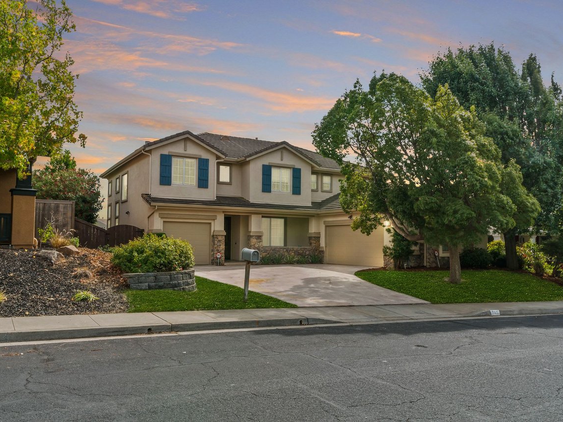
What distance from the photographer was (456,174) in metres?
17.8

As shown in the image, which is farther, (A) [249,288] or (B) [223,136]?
(B) [223,136]

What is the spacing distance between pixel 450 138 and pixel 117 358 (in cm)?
1426

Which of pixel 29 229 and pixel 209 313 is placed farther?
pixel 29 229

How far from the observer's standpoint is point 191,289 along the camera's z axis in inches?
585

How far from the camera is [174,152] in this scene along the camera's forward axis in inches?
1005

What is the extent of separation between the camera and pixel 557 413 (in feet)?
18.0

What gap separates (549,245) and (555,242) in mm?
325

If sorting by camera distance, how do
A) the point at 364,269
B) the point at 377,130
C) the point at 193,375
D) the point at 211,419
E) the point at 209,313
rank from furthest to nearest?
1. the point at 364,269
2. the point at 377,130
3. the point at 209,313
4. the point at 193,375
5. the point at 211,419

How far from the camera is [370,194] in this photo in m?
20.2

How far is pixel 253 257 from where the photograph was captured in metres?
12.4

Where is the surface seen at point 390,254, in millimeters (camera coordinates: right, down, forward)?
(5167, 2052, 23196)

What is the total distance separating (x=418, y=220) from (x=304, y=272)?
5.44 metres

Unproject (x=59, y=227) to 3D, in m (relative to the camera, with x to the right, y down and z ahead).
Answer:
(-10.09, 0.76, 22.55)

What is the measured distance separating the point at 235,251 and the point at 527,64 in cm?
1812

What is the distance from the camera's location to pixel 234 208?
2600 centimetres

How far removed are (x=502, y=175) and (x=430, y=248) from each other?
685cm

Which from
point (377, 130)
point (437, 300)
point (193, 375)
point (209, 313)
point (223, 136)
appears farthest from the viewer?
point (223, 136)

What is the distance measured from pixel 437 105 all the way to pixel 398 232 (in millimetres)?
5648

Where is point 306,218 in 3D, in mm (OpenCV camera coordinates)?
(1533, 485, 30197)

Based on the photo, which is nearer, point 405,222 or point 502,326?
point 502,326

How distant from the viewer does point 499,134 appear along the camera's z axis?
21.3 m

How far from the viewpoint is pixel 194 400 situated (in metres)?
5.69
